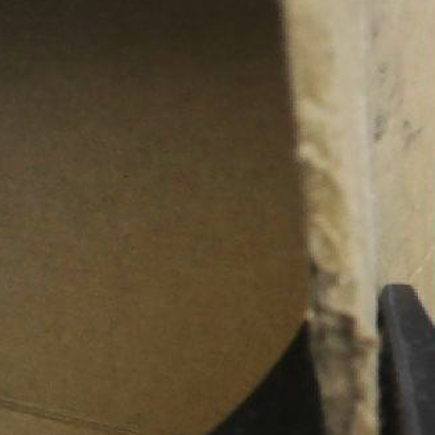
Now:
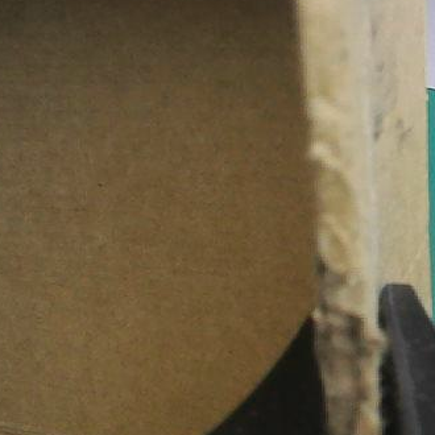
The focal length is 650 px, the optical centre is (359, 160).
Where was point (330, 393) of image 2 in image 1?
on the gripper
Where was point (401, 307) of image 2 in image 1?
on the gripper
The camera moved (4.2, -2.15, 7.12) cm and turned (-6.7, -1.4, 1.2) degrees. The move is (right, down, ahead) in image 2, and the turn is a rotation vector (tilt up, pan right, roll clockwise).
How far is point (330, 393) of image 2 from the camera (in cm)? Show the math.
Match in image 1: it moves with the camera, so can't triangulate
Depth by eye ≈ 8.2 cm
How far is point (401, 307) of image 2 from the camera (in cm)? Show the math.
Match in image 1: it moves with the camera, so can't triangulate
Depth by eye ≈ 10.7 cm
